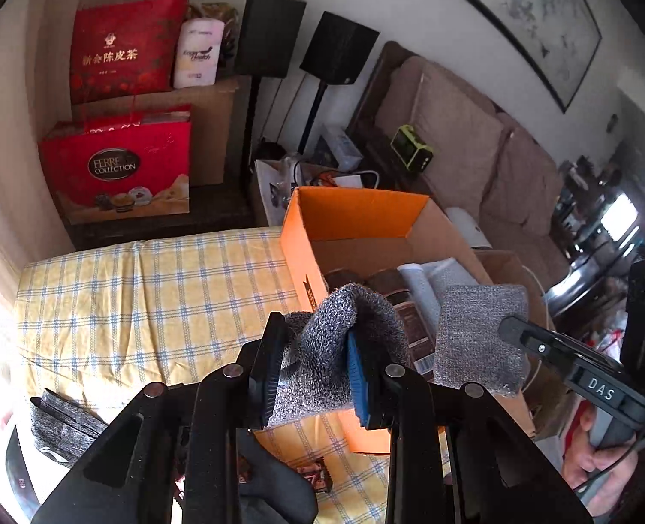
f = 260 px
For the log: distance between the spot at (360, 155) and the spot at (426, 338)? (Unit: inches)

As the crow flies, the spot at (360, 155) to the spot at (426, 338) is 29.2 in.

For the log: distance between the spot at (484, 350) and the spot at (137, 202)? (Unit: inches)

As the crow flies, the spot at (484, 350) to the spot at (137, 202) is 24.6 in.

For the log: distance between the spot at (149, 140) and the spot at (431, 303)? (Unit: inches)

As the crow flies, the spot at (149, 140) to the spot at (431, 303) is 20.6 in.

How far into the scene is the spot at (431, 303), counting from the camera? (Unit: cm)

From the lens, the spot at (431, 303) is about 30.4 cm away.

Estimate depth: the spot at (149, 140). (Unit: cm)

The spot at (149, 140) has a depth from the camera of 36.5 cm.

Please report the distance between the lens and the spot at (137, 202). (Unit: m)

The spot at (137, 202) lies at roughly 0.458 m from the camera.

